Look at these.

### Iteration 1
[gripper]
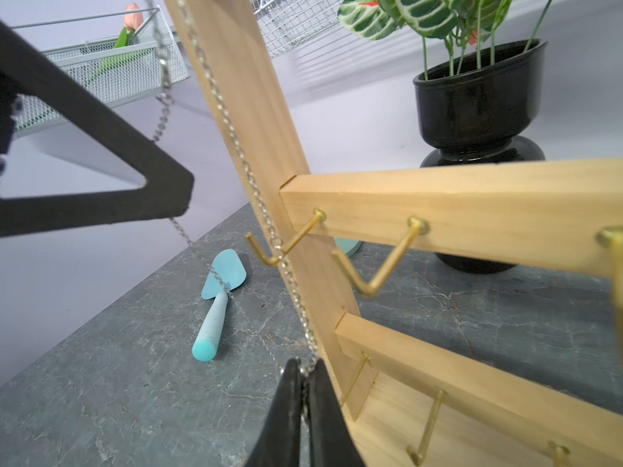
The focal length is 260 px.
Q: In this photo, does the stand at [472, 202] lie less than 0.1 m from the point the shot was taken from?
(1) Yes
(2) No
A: 1
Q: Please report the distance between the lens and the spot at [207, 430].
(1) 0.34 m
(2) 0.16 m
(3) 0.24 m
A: 3
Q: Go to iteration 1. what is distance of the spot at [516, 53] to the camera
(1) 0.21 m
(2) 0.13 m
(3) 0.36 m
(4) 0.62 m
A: 1

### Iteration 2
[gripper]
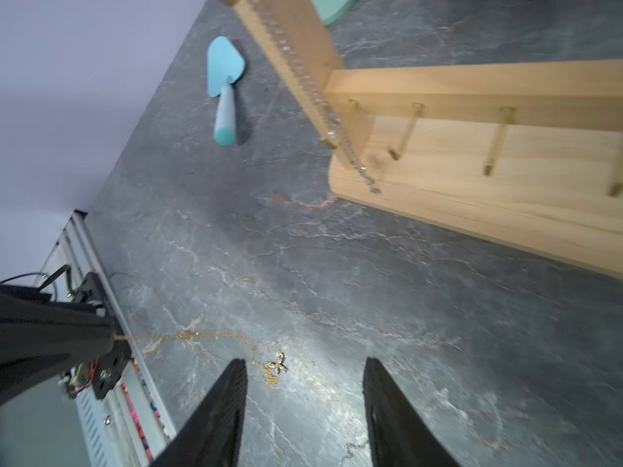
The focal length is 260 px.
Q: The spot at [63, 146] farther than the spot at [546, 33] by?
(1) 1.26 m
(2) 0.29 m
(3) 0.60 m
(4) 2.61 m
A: 2

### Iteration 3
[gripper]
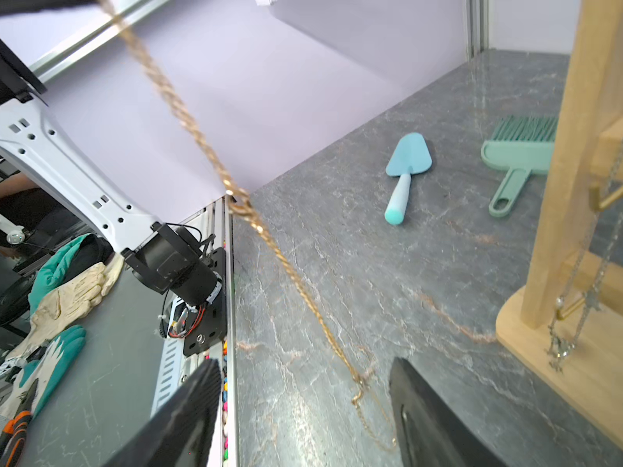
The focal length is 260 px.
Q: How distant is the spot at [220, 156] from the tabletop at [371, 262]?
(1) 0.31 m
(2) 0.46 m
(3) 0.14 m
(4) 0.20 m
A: 2
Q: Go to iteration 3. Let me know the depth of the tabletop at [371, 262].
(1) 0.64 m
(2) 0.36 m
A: 2
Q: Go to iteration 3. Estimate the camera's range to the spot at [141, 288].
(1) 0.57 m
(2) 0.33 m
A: 1
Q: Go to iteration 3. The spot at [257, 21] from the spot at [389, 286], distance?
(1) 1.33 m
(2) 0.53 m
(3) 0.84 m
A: 2
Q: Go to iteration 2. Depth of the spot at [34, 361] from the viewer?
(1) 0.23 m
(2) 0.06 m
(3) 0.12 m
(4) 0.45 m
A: 3
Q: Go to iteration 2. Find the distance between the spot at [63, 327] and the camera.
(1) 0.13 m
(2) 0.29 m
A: 1
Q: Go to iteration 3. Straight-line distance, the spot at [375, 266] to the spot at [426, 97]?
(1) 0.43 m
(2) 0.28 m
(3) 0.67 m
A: 1
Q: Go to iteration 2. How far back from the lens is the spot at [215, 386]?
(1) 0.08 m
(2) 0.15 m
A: 1
